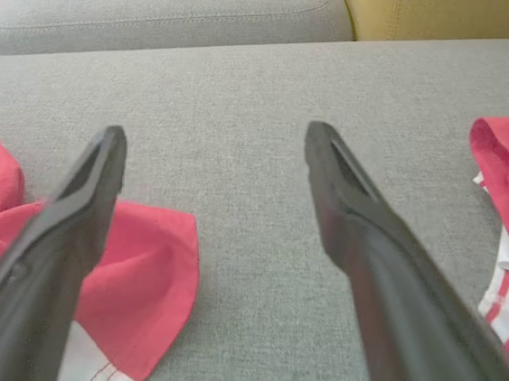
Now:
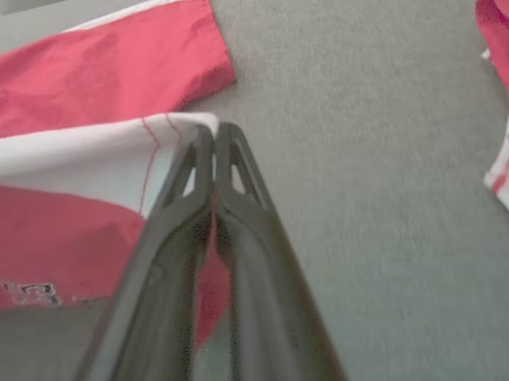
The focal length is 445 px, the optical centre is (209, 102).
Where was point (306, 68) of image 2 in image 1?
[302, 163]
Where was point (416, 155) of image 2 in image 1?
hidden
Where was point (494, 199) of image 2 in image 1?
[485, 327]
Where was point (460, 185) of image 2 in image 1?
hidden
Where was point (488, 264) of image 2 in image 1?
out of view
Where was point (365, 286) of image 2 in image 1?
out of view
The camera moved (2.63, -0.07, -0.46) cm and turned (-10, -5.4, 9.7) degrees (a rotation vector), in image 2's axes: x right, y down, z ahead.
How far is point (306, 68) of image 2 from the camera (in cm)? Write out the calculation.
Same point in image 1: (302, 163)
Lens distortion: small
With the camera's turn undone = (302, 163) rotated by (10, 5.4, -9.7) degrees = (349, 65)
Shift in x = 349 - 306 = 43 px
Pixels from centre = 349 - 209 = 140 px
Depth = (focal length * move right - pixels from centre * move ahead) / shift = (445 * 2.63 - 140 * (-0.46)) / 43 = (1170.35 - (-64.4)) / 43 = 1234.75 / 43 = 28.7 cm
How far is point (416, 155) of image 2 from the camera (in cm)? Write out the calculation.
Same point in image 1: hidden, so can't triangulate
Depth by eye ≈ 22.8 cm
